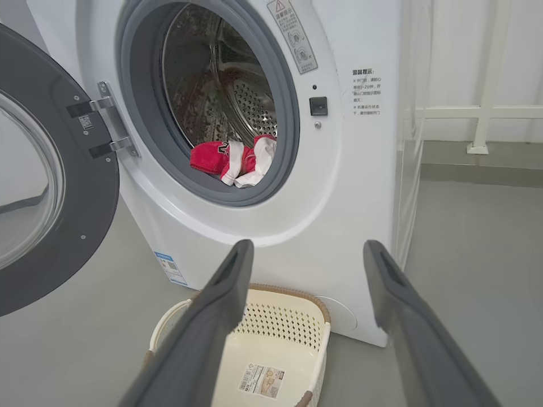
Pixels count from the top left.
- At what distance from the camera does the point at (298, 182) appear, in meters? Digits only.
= 0.393
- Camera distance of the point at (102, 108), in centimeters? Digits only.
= 48.0
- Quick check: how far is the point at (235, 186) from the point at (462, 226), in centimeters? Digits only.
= 63.2
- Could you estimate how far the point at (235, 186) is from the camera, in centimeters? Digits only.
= 52.8
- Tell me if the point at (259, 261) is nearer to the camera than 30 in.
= Yes.
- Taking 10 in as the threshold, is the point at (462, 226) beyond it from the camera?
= Yes.
